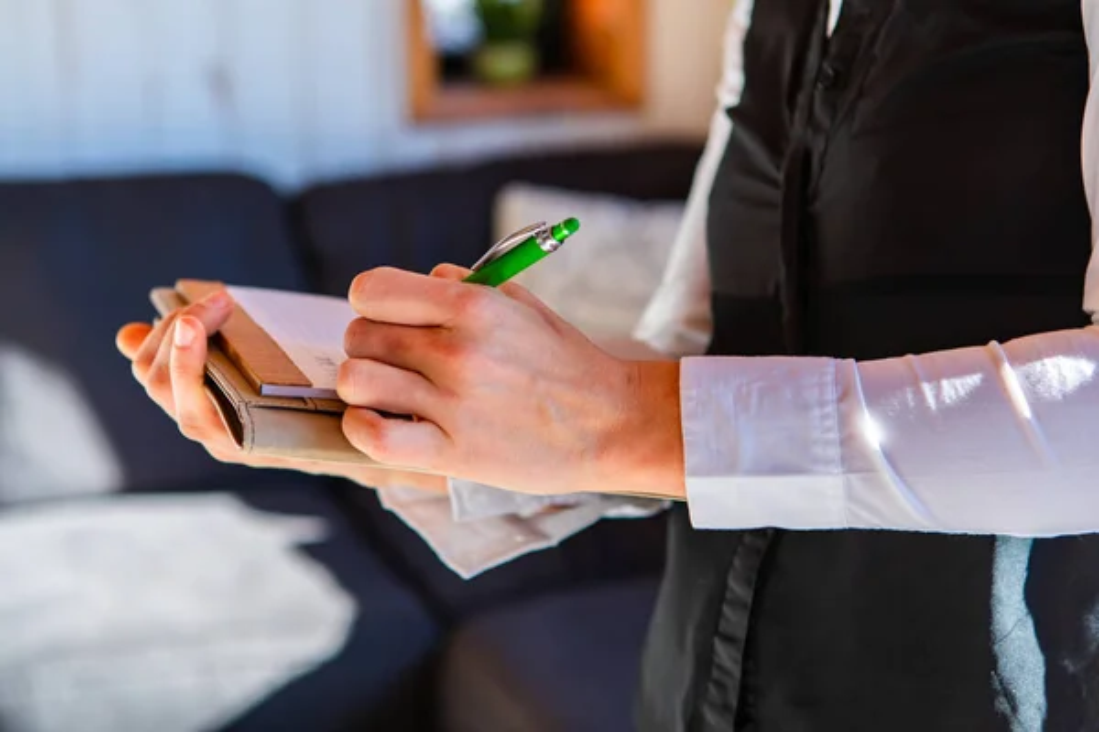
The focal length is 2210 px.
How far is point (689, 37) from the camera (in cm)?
321.1
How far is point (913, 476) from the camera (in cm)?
97.9
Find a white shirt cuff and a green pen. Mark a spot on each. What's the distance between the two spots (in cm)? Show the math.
White shirt cuff: at (762, 443), depth ≈ 99.4 cm
Green pen: at (521, 251), depth ≈ 103.7 cm
Gap across the image ≈ 14.1 cm
Depth gap = 103.7 - 99.4 = 4.3 cm
Distance = √(gap across the image² + depth gap²) = √(14.1² + 4.3²) = 14.7 cm
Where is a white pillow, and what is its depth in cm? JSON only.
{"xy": [594, 253], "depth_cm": 270.0}
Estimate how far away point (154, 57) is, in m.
2.76
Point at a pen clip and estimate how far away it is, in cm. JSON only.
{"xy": [510, 244], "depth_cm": 104.9}
